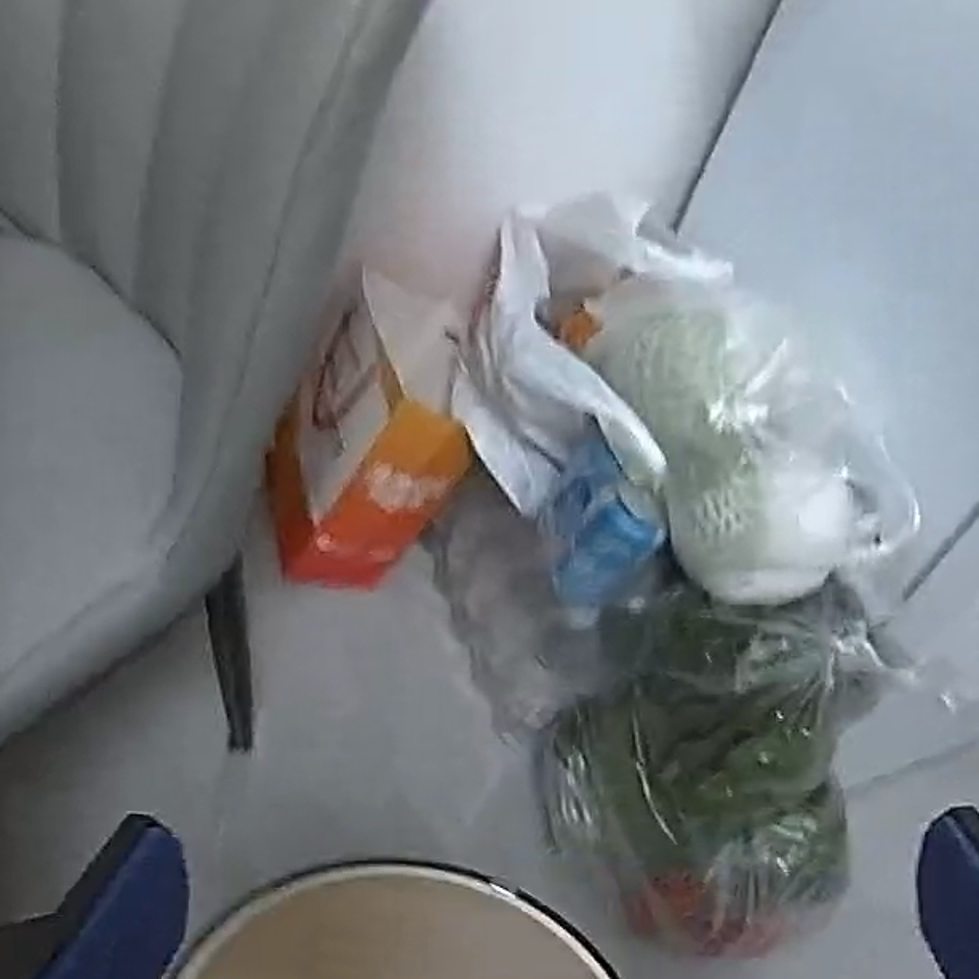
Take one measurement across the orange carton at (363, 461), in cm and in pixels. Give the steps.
Real span ~ 31.9 cm
Opposite edges: (300, 580), (445, 309)
Span in the image = sqrt((445 - 300)**2 + (580 - 309)**2) = 307 px
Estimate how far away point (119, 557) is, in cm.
49.6
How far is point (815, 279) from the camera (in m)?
0.851
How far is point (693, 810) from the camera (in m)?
0.806
